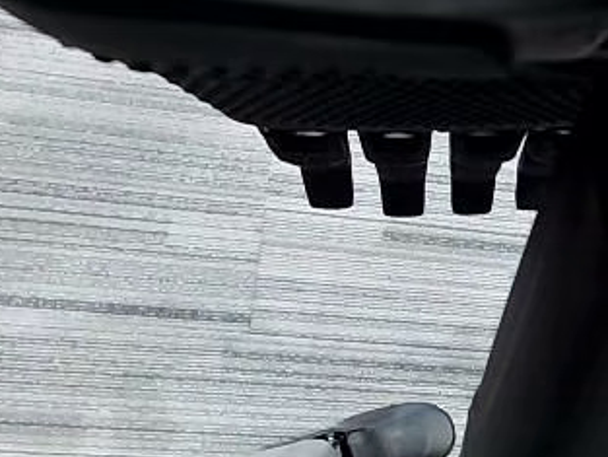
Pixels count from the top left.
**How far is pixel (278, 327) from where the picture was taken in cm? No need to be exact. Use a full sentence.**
Seen from the camera, pixel (278, 327) lies at a depth of 61 cm.

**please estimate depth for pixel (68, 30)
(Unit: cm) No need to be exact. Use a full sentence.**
Pixel (68, 30) appears at a camera distance of 6 cm.

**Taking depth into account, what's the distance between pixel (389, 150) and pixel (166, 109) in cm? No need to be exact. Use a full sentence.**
Pixel (389, 150) and pixel (166, 109) sit about 60 cm from each other.

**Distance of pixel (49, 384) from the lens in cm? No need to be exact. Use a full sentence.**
Pixel (49, 384) is at a depth of 61 cm.

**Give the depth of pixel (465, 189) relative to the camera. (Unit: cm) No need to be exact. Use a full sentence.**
The camera's distance to pixel (465, 189) comes out to 15 cm.

